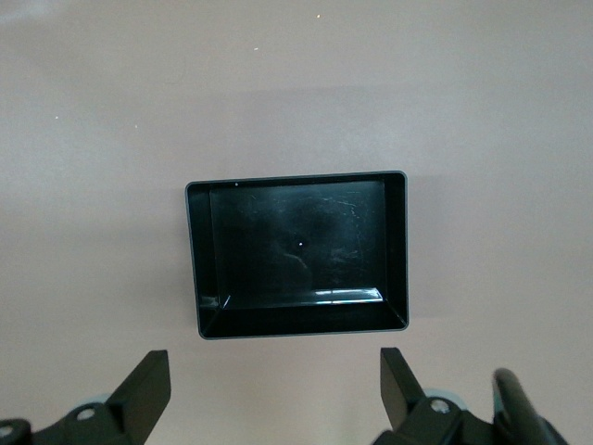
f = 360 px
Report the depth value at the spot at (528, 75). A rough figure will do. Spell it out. Five hundred eighty millimetres
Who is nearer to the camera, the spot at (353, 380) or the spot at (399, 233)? The spot at (399, 233)
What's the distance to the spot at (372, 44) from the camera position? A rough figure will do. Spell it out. Five hundred seventy-nine millimetres
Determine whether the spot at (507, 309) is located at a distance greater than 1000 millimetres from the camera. No
